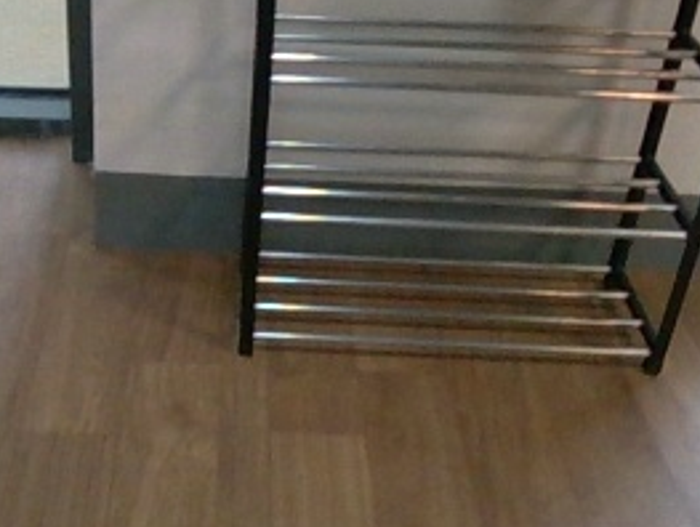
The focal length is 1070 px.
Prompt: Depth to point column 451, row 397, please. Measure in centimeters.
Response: 113.8 centimeters

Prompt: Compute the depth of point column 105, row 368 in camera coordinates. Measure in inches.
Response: 44.1 inches

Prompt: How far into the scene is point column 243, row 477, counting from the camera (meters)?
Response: 1.002 meters

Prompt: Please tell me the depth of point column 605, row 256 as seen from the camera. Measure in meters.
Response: 1.392 meters

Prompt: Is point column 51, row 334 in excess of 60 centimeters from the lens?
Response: yes

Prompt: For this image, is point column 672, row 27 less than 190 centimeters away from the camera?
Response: yes

